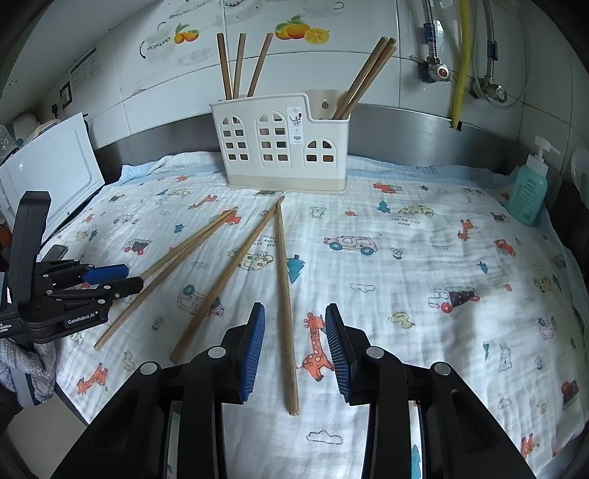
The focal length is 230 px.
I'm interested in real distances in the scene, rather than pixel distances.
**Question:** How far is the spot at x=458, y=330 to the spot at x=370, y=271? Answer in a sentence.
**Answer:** The distance of the spot at x=458, y=330 from the spot at x=370, y=271 is about 10.0 centimeters.

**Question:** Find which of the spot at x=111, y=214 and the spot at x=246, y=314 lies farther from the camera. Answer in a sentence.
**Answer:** Between the spot at x=246, y=314 and the spot at x=111, y=214, the one that lies farther from the camera is the spot at x=111, y=214.

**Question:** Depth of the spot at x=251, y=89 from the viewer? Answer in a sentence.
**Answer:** The estimated depth of the spot at x=251, y=89 from the camera is 24.7 centimeters.

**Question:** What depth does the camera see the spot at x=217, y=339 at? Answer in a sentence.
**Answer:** Seen from the camera, the spot at x=217, y=339 lies at a depth of 16.2 centimeters.

